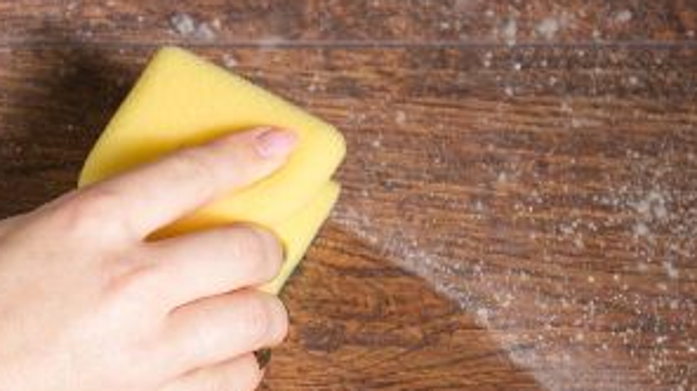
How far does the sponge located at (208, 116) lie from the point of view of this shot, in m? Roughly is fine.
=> About 0.55 metres.
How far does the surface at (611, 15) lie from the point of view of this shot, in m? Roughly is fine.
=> About 0.61 metres.
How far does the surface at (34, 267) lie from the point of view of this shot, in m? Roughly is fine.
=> About 0.52 metres.
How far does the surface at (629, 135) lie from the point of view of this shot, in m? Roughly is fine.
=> About 0.60 metres.
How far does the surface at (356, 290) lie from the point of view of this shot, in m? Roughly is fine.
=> About 0.59 metres.
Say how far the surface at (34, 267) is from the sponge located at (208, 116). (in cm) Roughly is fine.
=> 7 centimetres or so.
